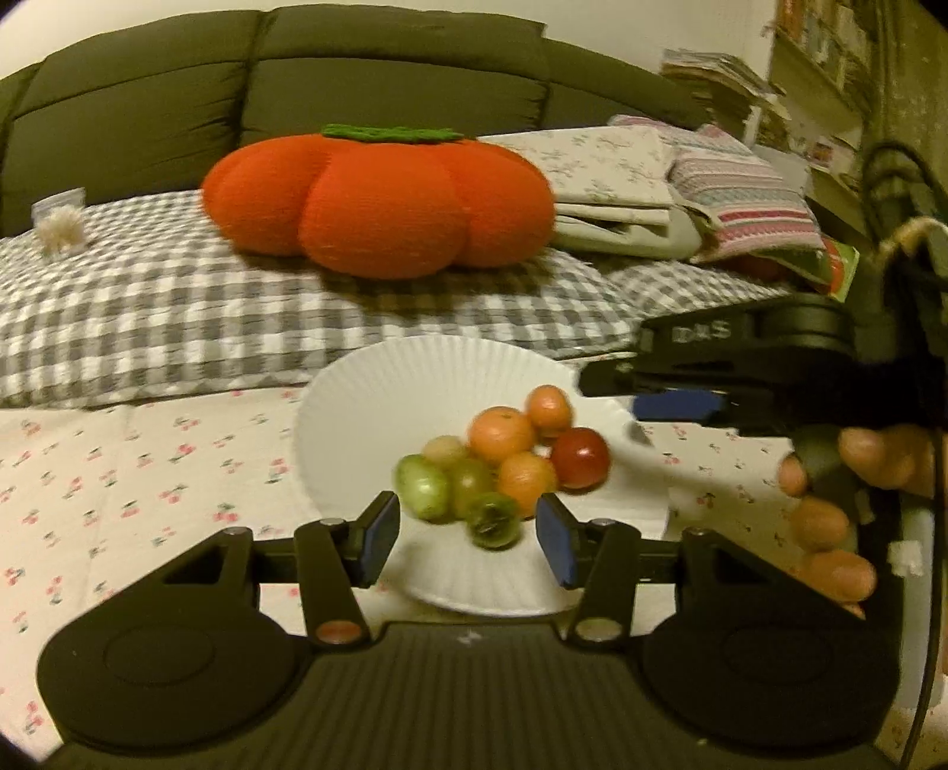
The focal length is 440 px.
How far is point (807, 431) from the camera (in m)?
0.13
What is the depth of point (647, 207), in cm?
51.3
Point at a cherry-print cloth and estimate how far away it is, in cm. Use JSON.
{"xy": [149, 474], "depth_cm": 21.7}
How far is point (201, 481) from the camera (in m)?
0.22
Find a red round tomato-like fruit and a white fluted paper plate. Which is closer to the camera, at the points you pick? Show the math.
Red round tomato-like fruit: pixel (579, 458), depth ≈ 22.9 cm
White fluted paper plate: pixel (368, 403), depth ≈ 25.6 cm
Compare the depths: 22.9 < 25.6
Closer to the camera: red round tomato-like fruit
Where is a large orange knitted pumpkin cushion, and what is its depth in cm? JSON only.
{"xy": [380, 205], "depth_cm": 28.5}
